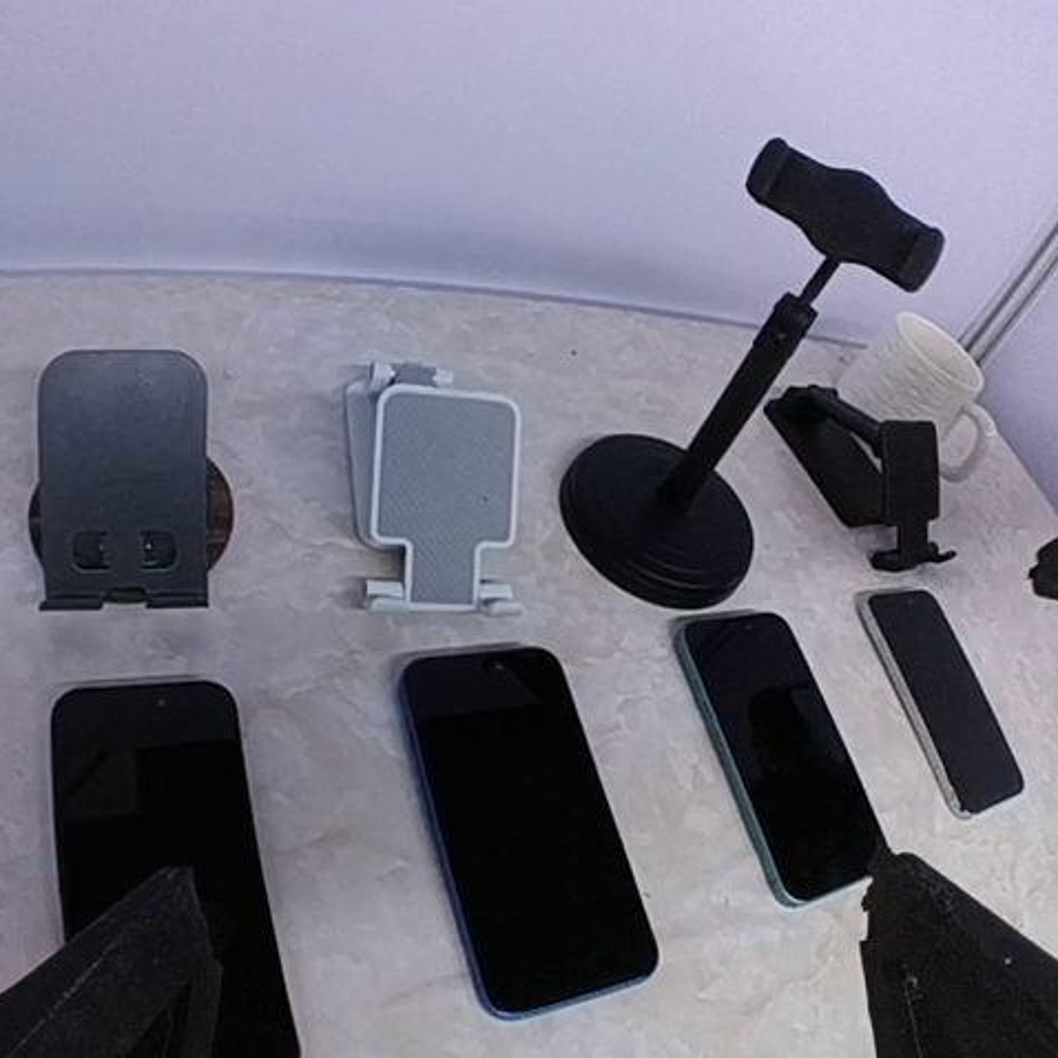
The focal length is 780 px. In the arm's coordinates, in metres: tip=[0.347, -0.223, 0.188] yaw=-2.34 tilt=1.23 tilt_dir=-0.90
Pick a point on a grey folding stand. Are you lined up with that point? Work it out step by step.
Grey folding stand: at (432, 448)
Going straight down, the gripper lands at: (353, 1031)
Error right in the image ≈ 0.002 m
Error up in the image ≈ 0.225 m
Image right, in the arm's axes = (cos(yaw), sin(yaw)) = (cos(-2.34), sin(-2.34)) = (-0.696, -0.718)
Image up, in the arm's axes = (-sin(yaw), cos(yaw)) = (0.718, -0.696)
Move = error right × image right + error up × image up = 0.002 × (-0.696, -0.718) + 0.225 × (0.718, -0.696) = (0.160, -0.158) m
Target = tip + move = (0.347, -0.223) + (0.160, -0.158) = (0.507, -0.381) m
Distance to move = √(0.160² + (-0.158)²) = 0.225 m
Lined up (within 0.02 m)? 0.225 ≥ 0.02, so no
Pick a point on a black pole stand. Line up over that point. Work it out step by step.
Black pole stand: at (649, 510)
Going straight down, the gripper lands at: (353, 1031)
Error right in the image ≈ 0.125 m
Error up in the image ≈ 0.256 m
Image right, in the arm's axes = (cos(yaw), sin(yaw)) = (cos(-2.34), sin(-2.34)) = (-0.696, -0.718)
Image up, in the arm's axes = (-sin(yaw), cos(yaw)) = (0.718, -0.696)
Move = error right × image right + error up × image up = 0.125 × (-0.696, -0.718) + 0.256 × (0.718, -0.696) = (0.097, -0.268) m
Target = tip + move = (0.347, -0.223) + (0.097, -0.268) = (0.444, -0.491) m
Distance to move = √(0.097² + (-0.268)²) = 0.285 m
Lined up before moving (within 0.02 m)? 0.285 ≥ 0.02, so no
